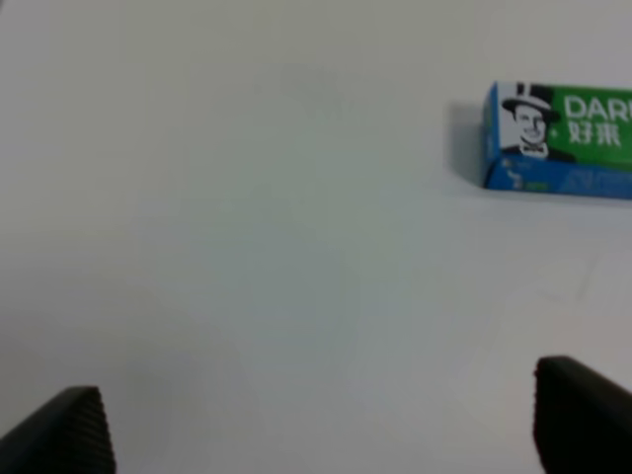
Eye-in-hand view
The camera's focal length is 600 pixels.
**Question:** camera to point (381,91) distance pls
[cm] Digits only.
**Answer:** 47.0

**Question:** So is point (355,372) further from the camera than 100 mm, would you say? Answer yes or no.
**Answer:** Yes

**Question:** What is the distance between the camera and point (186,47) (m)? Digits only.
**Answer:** 0.485

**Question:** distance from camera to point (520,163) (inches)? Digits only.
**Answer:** 15.6

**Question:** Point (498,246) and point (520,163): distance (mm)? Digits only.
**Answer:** 57

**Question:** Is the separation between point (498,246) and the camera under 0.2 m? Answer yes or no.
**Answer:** No

